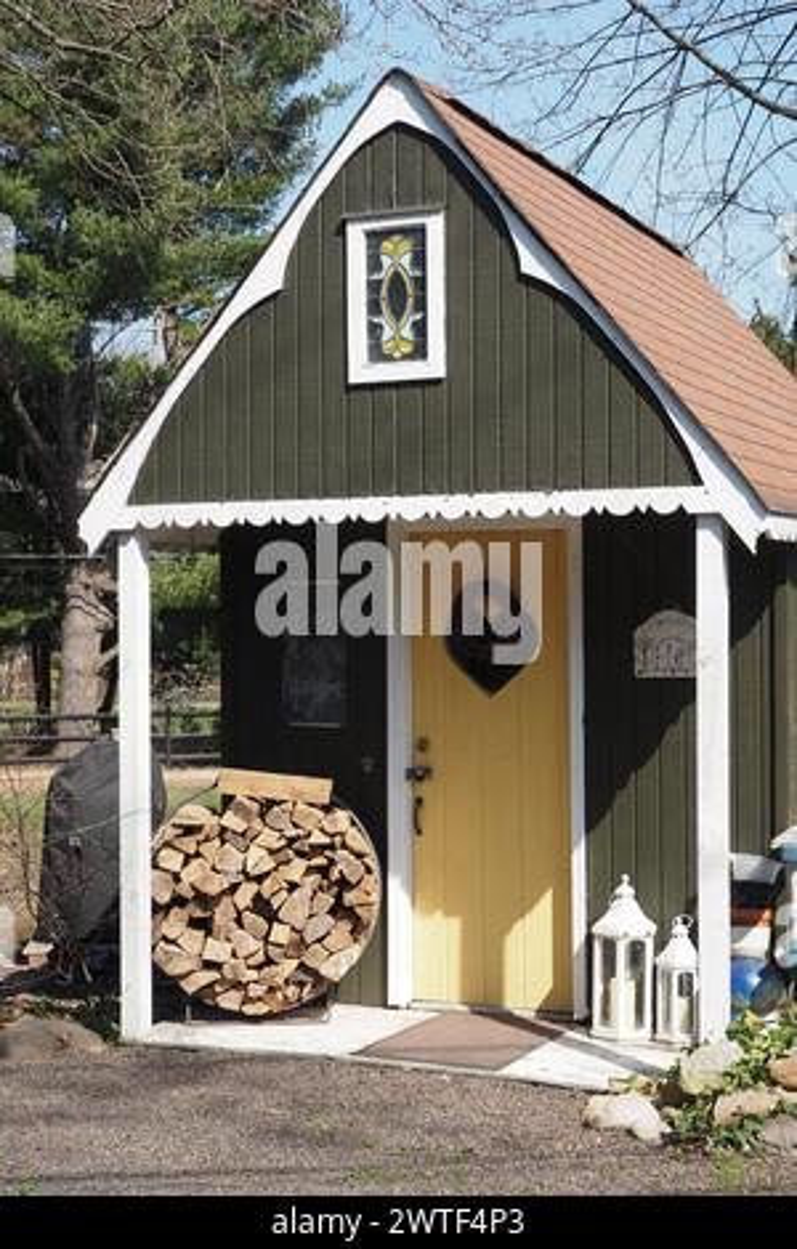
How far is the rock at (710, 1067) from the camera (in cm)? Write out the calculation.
Edge pixels: (678, 1085), (741, 1048)
True size ≈ 30.3 cm
Size in pixels = √((741 - 678)² + (1085 - 1048)²) = 73 px
Focal length ≈ 1780 px
Distance from the camera = focal length × true size / size in pixels = 1780 × 30.3 / 73 = 738.8 cm
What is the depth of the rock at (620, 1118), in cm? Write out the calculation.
Edge pixels: (584, 1107), (667, 1129)
True size ≈ 35.4 cm
Size in pixels = √((667 - 584)² + (1129 - 1107)²) = 86 px
Distance from the camera = focal length × true size / size in pixels = 1780 × 35.4 / 86 = 732.7 cm
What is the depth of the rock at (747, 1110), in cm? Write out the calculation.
Edge pixels: (713, 1110), (781, 1100)
True size ≈ 27.3 cm
Size in pixels = √((781 - 713)² + (1110 - 1100)²) = 69 px
Distance from the camera = focal length × true size / size in pixels = 1780 × 27.3 / 69 = 704.3 cm
